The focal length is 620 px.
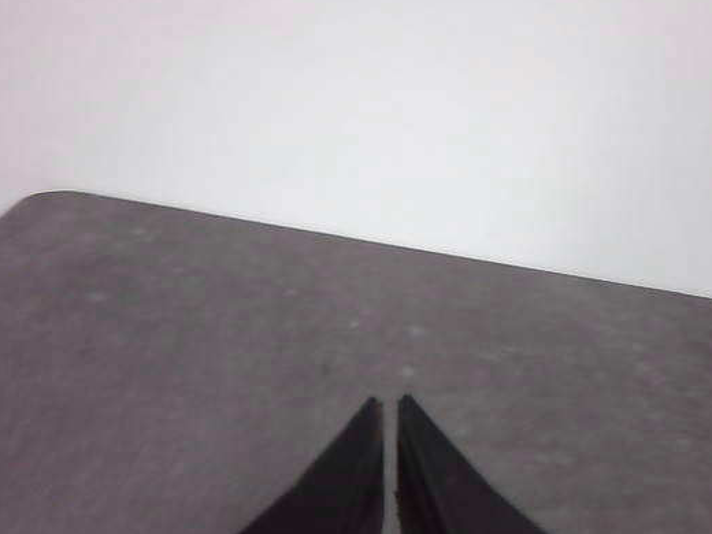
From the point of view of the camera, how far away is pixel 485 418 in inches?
21.09

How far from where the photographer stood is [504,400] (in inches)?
22.17

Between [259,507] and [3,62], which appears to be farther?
[3,62]

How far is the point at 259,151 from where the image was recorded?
746 millimetres

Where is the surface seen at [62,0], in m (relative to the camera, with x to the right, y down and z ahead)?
(-0.302, -0.275, 0.662)

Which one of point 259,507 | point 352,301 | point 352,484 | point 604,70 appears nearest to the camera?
point 352,484

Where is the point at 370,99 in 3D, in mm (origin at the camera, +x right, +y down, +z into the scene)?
(17, -195, 722)

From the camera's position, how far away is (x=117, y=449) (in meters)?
0.432

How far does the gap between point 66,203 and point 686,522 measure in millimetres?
700

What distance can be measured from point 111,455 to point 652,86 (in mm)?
687

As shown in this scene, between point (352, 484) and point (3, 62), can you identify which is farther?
point (3, 62)

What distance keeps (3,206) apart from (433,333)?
53.1 cm

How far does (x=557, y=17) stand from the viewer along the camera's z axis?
27.01 inches

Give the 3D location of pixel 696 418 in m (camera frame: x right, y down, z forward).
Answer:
(0.336, 0.150, 0.601)

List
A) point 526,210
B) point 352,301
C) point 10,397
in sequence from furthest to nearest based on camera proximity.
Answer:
point 526,210, point 352,301, point 10,397

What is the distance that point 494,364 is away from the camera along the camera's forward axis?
2.012 feet

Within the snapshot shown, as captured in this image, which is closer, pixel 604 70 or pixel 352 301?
pixel 352 301

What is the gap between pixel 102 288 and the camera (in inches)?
23.60

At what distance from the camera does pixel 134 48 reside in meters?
0.687

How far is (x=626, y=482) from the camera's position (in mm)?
498

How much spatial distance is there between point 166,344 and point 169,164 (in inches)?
11.22

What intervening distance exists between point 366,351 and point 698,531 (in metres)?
0.308

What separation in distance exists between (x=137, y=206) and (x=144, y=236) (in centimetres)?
8.0
